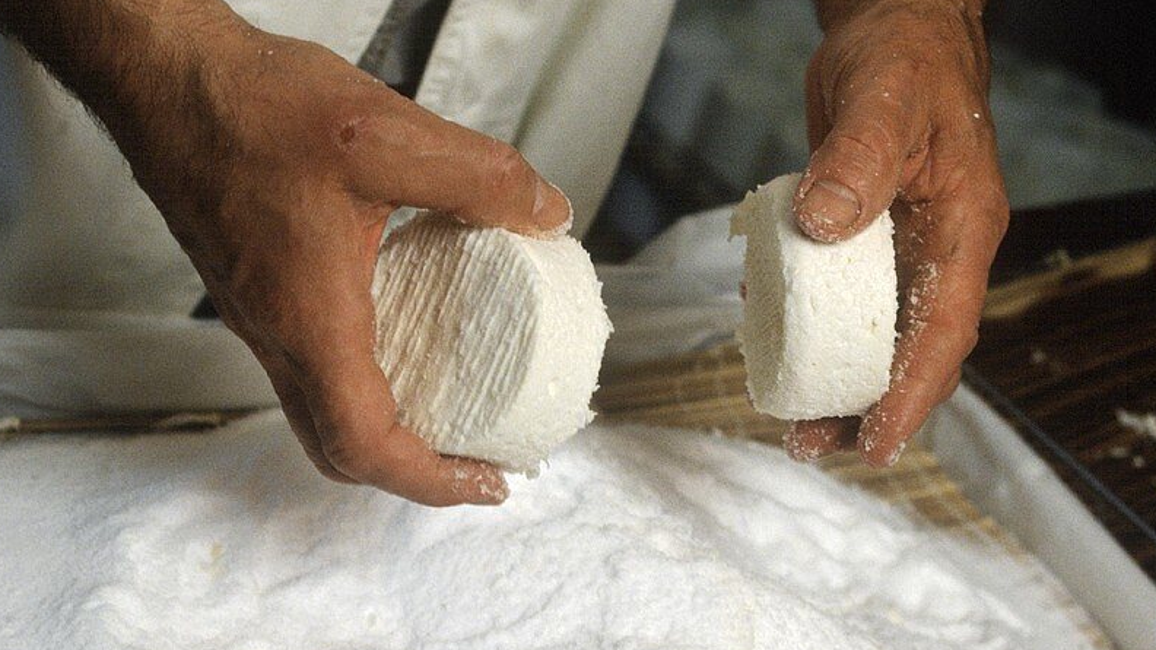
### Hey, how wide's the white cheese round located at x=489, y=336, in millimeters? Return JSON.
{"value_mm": 65}

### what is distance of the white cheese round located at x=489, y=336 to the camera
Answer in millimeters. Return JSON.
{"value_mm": 518}

